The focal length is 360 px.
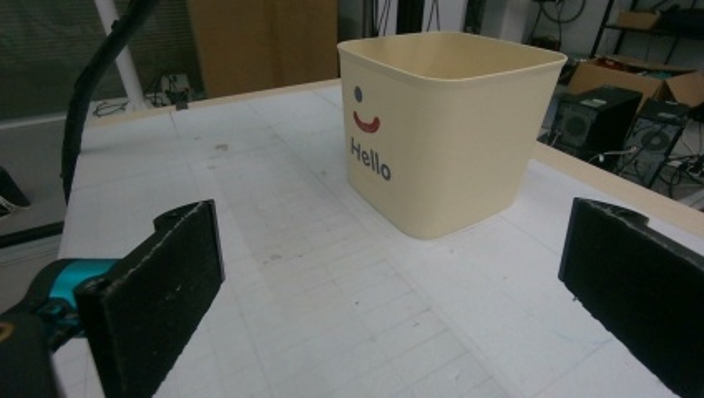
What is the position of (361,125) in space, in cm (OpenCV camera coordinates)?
(1.0, -6.8, 32.7)

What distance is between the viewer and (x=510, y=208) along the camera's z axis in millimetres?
357

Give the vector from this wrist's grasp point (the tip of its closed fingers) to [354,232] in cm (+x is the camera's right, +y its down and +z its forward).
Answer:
(-0.5, 2.2, 21.4)

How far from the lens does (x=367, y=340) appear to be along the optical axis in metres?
0.231

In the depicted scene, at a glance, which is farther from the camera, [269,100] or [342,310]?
[269,100]

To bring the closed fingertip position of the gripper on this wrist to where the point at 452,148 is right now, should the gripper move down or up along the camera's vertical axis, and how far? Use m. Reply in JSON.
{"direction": "up", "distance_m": 0.046}

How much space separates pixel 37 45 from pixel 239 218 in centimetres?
263.9

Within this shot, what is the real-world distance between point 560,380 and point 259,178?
1.079 feet

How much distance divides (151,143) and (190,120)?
0.088m

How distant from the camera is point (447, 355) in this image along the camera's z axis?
22.2cm

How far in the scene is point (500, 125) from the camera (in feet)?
0.914

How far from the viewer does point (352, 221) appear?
34.0cm

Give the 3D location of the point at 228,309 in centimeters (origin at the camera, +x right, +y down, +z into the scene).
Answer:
(-8.6, 7.7, 25.4)

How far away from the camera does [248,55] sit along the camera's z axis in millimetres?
1910

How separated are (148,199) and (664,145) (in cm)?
205.6

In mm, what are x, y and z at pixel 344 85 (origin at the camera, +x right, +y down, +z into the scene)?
(-6, -106, 332)

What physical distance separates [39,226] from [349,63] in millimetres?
1776

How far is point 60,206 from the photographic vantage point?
1.613 metres

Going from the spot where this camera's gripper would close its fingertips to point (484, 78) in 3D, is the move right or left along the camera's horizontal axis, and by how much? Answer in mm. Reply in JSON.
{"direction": "right", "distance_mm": 81}

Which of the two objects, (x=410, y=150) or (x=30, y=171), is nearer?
(x=410, y=150)

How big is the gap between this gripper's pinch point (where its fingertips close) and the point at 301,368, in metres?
0.144

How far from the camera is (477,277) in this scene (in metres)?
0.278

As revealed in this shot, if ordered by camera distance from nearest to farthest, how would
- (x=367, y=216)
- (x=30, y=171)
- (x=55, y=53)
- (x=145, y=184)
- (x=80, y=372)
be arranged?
(x=80, y=372), (x=367, y=216), (x=145, y=184), (x=30, y=171), (x=55, y=53)

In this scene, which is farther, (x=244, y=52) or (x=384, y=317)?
(x=244, y=52)

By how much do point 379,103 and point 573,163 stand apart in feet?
1.102

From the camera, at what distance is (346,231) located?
0.328m

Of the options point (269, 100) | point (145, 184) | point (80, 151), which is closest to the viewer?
point (145, 184)
